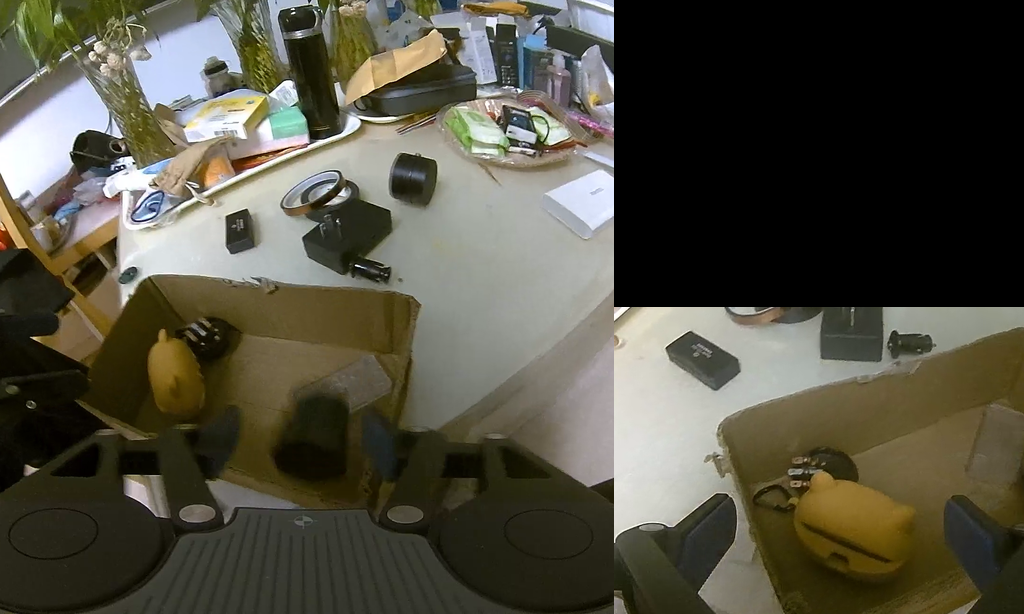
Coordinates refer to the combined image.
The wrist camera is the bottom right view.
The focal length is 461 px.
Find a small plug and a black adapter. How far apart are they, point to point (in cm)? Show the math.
Small plug: pixel (909, 343), depth ~ 39.4 cm
Black adapter: pixel (853, 320), depth ~ 38.8 cm
Difference across the image ~ 5.3 cm
Depth difference = 39.4 - 38.8 = 0.6 cm
Distance = sqrt(difference across the image**2 + depth difference**2) = sqrt(5.3**2 + 0.6**2) = 5.3 cm
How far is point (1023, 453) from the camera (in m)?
0.322
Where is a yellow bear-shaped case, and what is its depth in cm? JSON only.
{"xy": [854, 532], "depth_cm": 22.9}
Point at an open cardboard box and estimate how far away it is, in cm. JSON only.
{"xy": [906, 382], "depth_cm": 29.5}
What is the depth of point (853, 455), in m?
0.322
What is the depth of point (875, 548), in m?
0.226
